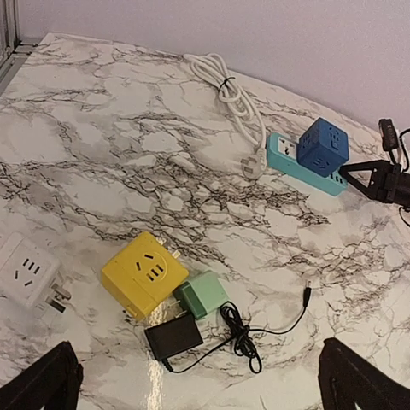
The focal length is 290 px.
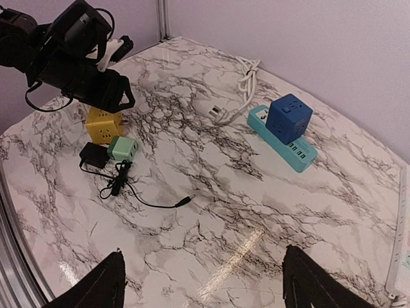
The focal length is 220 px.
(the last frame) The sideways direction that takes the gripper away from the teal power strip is left.
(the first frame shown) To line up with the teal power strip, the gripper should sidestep right.
